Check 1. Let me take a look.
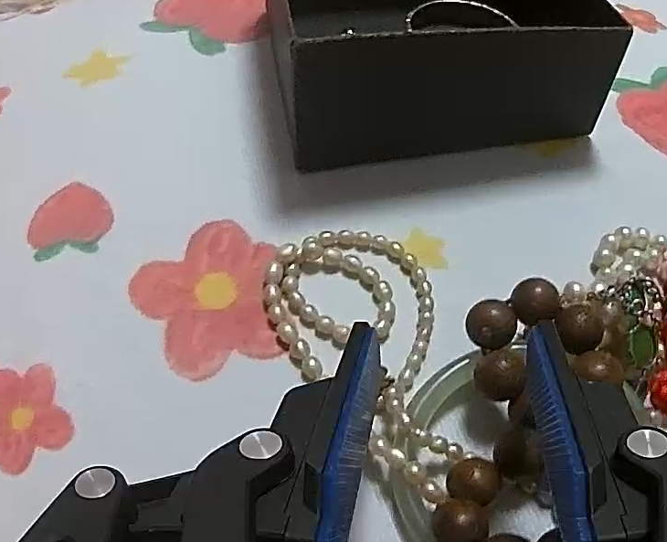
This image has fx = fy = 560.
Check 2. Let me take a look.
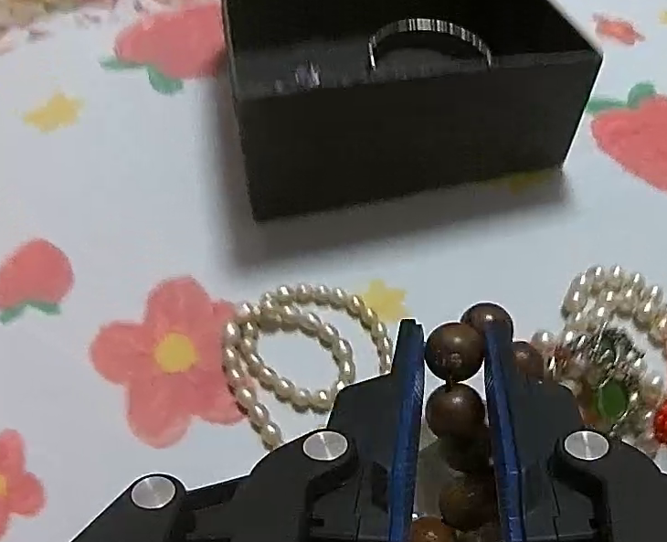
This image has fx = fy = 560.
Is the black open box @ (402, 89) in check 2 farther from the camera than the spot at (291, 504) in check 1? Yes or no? Yes
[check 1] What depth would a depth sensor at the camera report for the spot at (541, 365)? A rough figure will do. Approximately 10 centimeters
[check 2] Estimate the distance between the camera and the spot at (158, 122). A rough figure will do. Approximately 23 centimeters
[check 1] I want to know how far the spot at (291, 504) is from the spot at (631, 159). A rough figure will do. Approximately 21 centimeters
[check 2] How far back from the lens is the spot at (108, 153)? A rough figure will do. Approximately 22 centimeters
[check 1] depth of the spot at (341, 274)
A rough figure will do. Approximately 18 centimeters
